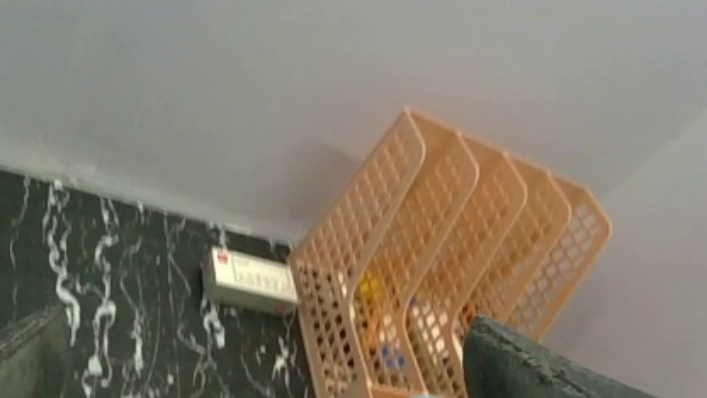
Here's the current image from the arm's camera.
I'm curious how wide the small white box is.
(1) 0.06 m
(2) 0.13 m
(1)
